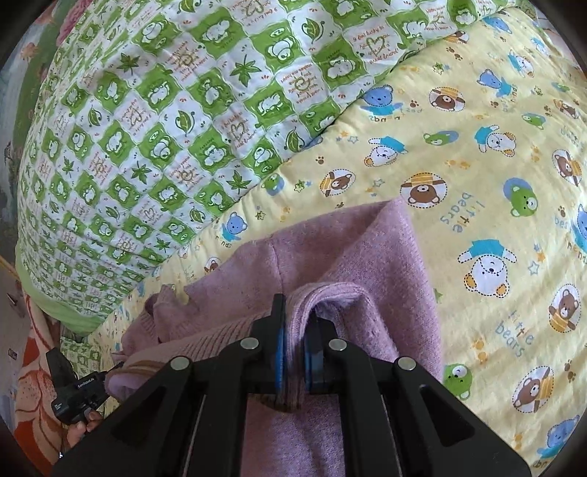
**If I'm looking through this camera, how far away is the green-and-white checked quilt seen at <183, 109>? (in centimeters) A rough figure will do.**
Roughly 18 cm

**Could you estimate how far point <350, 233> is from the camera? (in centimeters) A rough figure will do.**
Roughly 13 cm

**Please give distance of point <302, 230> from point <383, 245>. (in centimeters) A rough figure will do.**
Roughly 6 cm

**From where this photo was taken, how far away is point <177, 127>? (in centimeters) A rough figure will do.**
Roughly 19 cm

